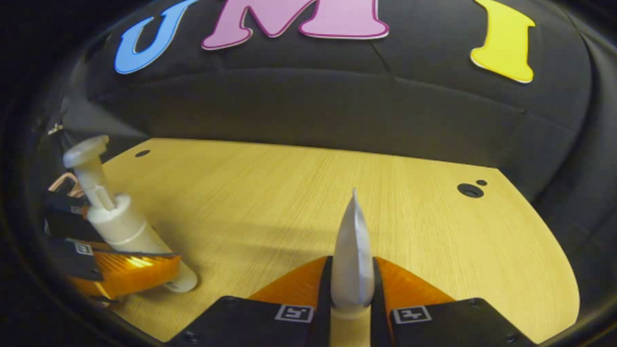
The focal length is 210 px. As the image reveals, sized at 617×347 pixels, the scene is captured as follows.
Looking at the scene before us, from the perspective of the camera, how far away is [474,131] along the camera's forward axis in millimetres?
346

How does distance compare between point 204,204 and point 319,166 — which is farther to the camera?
point 319,166

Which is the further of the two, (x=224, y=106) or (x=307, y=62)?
(x=224, y=106)

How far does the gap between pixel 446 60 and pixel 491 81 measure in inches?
4.65

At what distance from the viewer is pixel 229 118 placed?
1.593 feet

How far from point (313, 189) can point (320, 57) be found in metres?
0.284

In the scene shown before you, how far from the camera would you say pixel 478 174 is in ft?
1.170

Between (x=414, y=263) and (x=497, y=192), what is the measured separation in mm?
300

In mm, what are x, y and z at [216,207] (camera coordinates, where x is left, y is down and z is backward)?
(140, 53, -281)

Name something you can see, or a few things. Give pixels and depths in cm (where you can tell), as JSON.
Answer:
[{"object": "white squeeze tube", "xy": [353, 257]}, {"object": "light wooden table", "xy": [320, 202], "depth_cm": 29.0}]

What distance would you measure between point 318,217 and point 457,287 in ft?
0.632

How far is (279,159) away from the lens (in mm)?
426

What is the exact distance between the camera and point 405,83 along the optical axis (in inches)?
13.11

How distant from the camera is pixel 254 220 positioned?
25.6 centimetres

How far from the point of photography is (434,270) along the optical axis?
15.9cm

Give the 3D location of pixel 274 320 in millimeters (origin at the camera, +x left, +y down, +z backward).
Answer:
(18, 63, -59)

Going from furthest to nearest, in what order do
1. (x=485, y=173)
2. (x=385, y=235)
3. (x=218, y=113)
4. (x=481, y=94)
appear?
(x=218, y=113), (x=485, y=173), (x=481, y=94), (x=385, y=235)

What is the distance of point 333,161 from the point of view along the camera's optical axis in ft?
1.367
